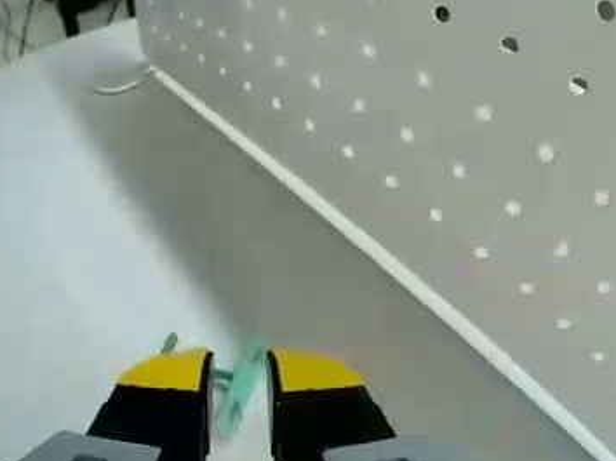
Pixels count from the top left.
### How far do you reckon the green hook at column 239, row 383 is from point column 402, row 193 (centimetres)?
10.6 cm.

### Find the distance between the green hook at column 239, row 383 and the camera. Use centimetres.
14.1 cm.

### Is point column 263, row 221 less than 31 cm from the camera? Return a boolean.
True

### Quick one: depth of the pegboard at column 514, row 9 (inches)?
3.3 in.

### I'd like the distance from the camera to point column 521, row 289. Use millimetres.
135 mm.

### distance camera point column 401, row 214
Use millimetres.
168 mm.

